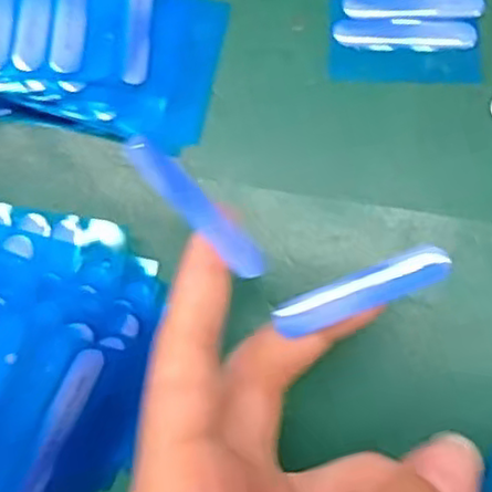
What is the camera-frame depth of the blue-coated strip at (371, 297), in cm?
21.1
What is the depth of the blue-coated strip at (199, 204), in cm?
20.3
